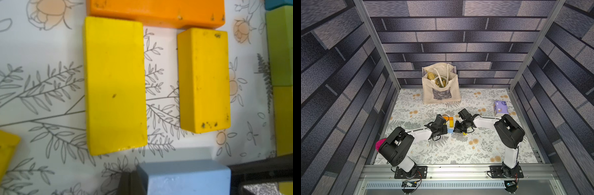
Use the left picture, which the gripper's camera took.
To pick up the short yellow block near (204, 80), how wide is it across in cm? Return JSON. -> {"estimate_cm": 3.2}
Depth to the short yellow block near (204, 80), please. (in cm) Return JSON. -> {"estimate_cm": 10.2}
